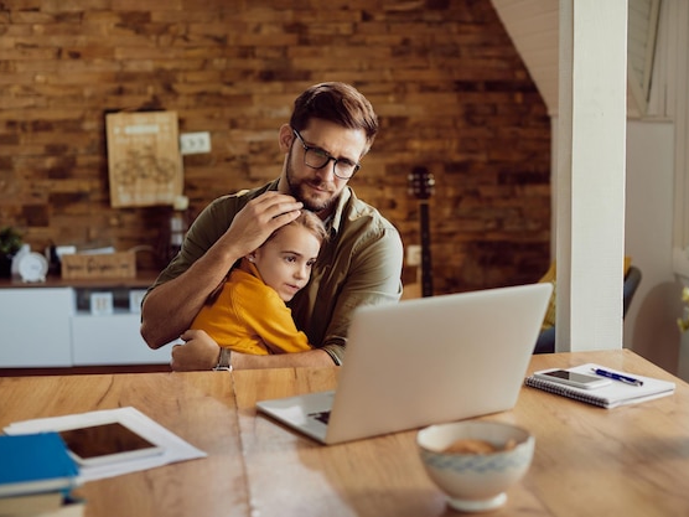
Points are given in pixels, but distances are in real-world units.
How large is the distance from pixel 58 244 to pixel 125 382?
3563 mm

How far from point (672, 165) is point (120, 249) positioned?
111 inches

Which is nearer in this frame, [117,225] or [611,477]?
[611,477]

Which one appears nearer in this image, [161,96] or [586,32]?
[586,32]

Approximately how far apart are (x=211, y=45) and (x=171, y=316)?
3007 millimetres

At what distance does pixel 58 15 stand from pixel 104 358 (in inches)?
68.7

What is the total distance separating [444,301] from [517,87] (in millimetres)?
4026

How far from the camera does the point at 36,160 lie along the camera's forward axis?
212 inches

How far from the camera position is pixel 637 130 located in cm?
429

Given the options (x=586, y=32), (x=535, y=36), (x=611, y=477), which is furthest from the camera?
(x=535, y=36)

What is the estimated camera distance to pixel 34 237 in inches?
214

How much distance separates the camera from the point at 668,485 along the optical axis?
57.8 inches

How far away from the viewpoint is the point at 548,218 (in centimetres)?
551

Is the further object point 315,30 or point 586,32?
point 315,30

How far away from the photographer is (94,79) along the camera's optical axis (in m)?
5.34

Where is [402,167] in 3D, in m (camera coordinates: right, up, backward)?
(0.30, 0.47, -5.42)

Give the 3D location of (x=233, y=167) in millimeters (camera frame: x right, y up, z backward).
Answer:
(-571, 466, -5398)

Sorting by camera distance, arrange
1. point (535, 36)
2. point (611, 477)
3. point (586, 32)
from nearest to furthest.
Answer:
point (611, 477), point (586, 32), point (535, 36)

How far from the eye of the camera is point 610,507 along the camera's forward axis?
1.39 m

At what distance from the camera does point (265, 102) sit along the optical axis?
17.6 feet

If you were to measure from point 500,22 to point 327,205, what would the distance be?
3080 millimetres

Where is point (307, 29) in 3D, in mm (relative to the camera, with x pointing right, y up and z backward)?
(-185, 1163, -5311)

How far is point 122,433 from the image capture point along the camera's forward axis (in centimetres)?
170
